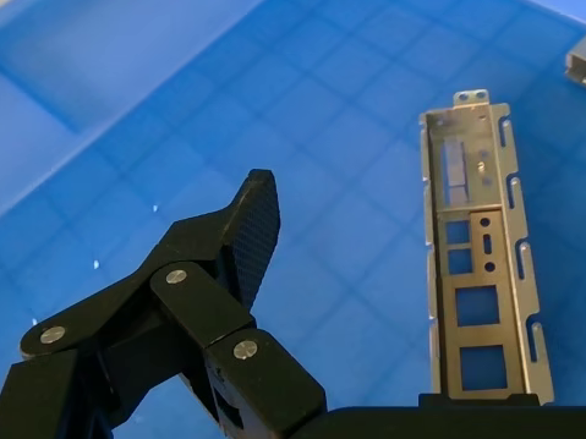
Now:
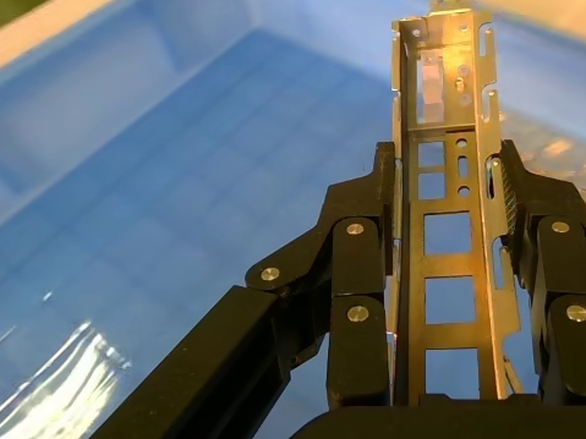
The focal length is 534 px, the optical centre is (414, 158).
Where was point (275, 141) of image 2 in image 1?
[369, 79]
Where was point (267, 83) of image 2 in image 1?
[362, 3]
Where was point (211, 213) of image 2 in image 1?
[285, 171]
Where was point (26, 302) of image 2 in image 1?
[75, 266]
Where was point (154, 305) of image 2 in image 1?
hidden
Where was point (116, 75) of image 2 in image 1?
out of view
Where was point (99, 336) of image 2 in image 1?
hidden
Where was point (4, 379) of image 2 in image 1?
hidden
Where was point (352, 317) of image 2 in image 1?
on the gripper
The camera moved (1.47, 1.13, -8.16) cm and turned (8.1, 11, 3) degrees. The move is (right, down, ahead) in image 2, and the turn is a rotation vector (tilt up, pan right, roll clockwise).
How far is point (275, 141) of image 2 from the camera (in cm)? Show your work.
In image 1: (369, 79)
Lens distortion: small
Corrected for the turn = (369, 79) rotated by (-8.1, -11, -3) degrees = (261, 159)
Parallax in y = 159 − 141 = 18 px
Pixels from centre = 159 − 158 = 1 px
Depth = (focal length × move down − pixels from centre × move ahead) / parallax = (534 × 1.13 − 1 × (-8.16)) / 18 = (603.42 − (-8.16)) / 18 = 611.58 / 18 = 34.0 cm
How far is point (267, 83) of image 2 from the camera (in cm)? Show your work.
In image 1: (362, 3)
Lens distortion: small
Corrected for the turn = (362, 3) rotated by (-8.1, -11, -3) degrees = (252, 84)
Parallax in x = 252 − 267 = -15 px
Pixels from centre = 252 − 414 = -162 px
Depth = (focal length × move right − pixels from centre × move ahead) / parallax = (534 × 1.47 − (-162) × (-8.16)) / (-15) = (784.98 − 1321.92) / (-15) = -536.94 / (-15) = 35.8 cm
